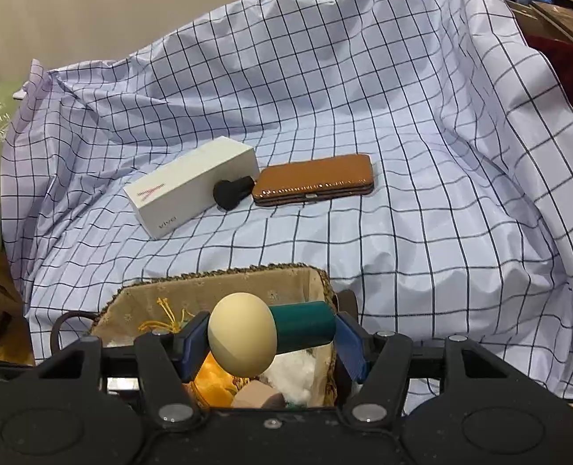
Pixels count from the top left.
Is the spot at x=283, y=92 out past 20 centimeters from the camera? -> Yes
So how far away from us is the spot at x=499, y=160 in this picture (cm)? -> 30 centimeters
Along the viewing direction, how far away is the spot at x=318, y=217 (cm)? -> 36 centimeters
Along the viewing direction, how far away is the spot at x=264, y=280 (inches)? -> 12 inches
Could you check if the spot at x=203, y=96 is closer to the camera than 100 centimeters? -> Yes
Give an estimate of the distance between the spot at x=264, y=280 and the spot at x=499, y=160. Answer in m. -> 0.28 meters
